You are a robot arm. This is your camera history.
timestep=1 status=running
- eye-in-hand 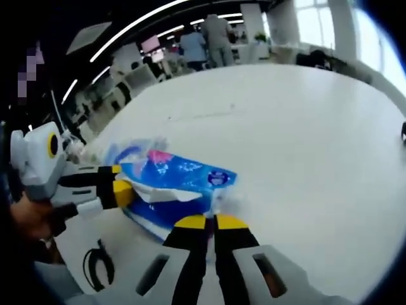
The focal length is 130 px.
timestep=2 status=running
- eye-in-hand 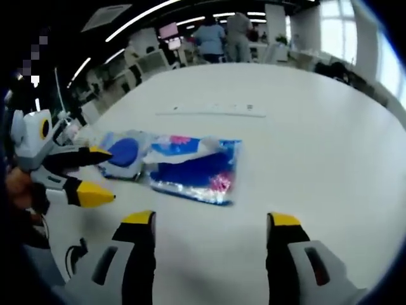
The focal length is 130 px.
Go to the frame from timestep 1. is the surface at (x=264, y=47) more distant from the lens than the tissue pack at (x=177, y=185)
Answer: yes
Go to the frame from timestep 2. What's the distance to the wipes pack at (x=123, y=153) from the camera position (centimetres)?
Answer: 24.9 cm
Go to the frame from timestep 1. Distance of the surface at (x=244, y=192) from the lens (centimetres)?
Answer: 19.0 cm
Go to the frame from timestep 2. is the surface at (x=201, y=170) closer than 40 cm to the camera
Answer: yes
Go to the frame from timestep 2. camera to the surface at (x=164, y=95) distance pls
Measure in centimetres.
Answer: 45.0 cm
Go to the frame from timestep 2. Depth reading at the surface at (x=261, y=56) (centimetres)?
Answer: 197.1 cm
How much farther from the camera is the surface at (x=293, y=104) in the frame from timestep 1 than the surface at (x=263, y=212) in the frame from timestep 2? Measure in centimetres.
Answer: 16.0 cm
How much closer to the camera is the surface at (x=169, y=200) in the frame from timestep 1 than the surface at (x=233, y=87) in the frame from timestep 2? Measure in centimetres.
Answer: 28.0 cm
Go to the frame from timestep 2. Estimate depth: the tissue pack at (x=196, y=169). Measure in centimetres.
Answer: 18.3 cm
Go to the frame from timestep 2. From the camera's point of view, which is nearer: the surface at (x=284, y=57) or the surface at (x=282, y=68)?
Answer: the surface at (x=282, y=68)
